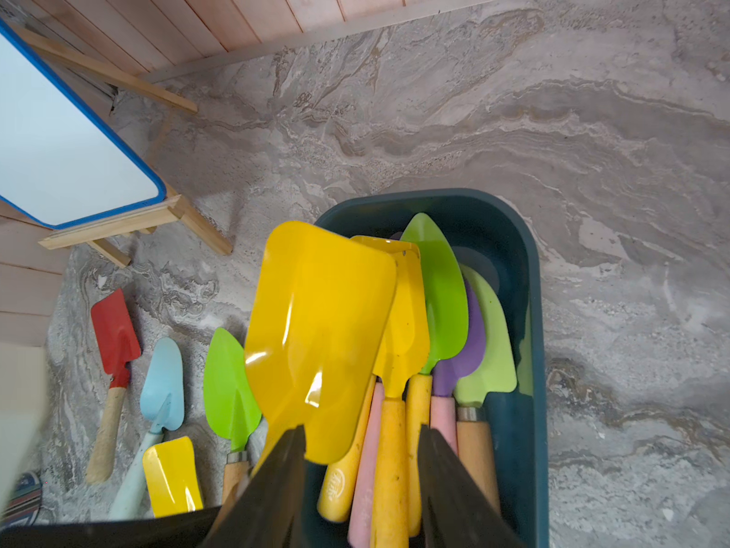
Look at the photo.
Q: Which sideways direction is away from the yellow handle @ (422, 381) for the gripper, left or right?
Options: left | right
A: left
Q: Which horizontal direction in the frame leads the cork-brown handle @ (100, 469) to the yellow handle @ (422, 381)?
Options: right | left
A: right
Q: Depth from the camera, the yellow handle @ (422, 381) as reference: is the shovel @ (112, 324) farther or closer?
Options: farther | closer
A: farther
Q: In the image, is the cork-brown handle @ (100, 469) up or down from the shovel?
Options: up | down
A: down
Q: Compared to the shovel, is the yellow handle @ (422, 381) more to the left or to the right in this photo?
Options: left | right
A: right
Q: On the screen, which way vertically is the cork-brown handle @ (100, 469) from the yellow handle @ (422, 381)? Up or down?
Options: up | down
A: down
